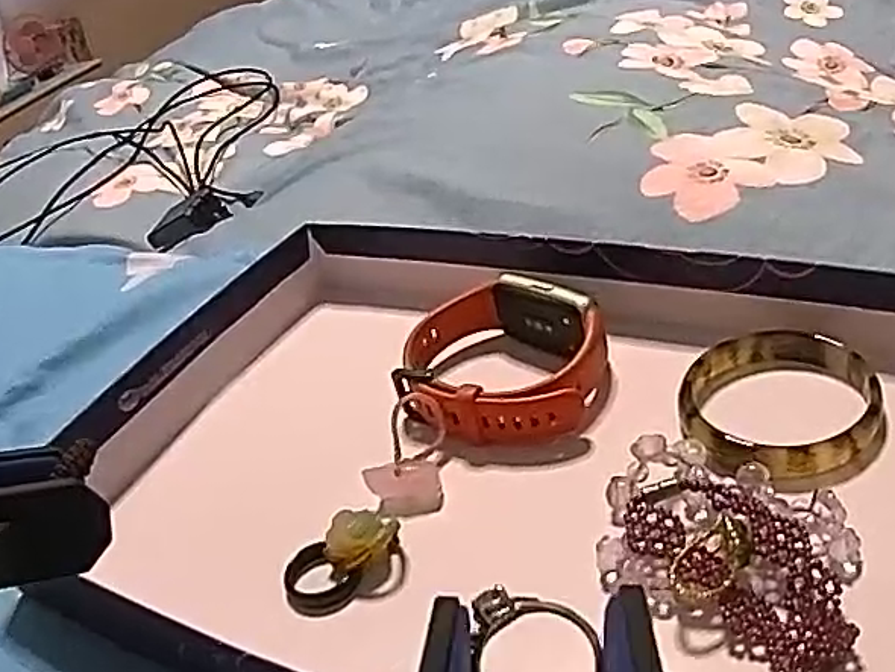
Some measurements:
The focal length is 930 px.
1. Robot gripper fingers open to 100 mm: is the orange smartwatch too wide to fit between them? Answer in JSON.
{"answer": false}
2. which direction does the orange smartwatch need to be dragged to reach the pink charm, right or left? Answer in JSON.
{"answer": "left"}
3. To land on the pink charm, should the orange smartwatch move up or down on screen? Answer in JSON.
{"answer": "down"}
